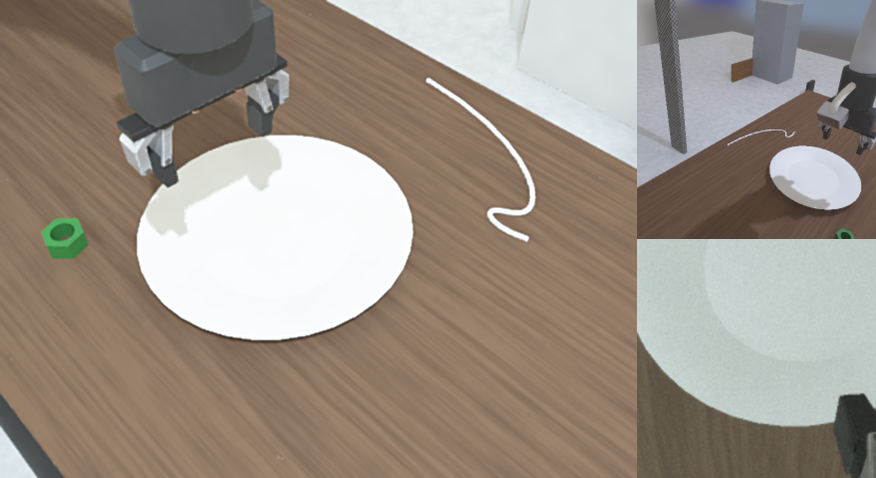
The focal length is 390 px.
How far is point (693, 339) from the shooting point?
0.836 ft

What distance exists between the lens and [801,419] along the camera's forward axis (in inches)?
11.38

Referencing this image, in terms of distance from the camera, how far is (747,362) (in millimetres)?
270

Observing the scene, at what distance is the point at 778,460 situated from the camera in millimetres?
339

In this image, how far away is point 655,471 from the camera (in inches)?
13.57

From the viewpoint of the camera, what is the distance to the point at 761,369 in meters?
0.274

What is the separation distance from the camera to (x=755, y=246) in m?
0.228
